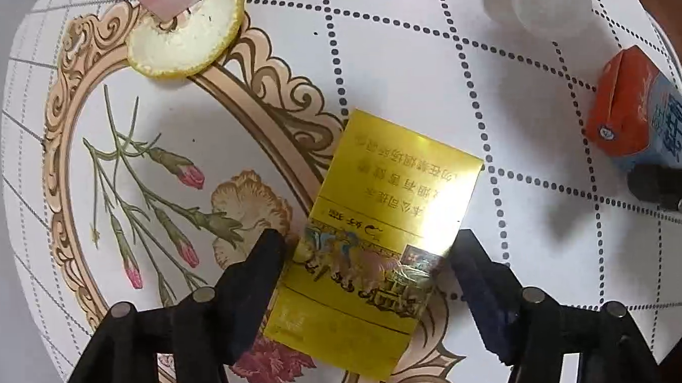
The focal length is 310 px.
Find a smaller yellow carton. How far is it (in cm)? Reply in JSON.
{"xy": [358, 283], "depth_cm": 10.0}
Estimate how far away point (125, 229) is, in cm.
10.9
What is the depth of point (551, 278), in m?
0.101
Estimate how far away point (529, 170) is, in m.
0.110
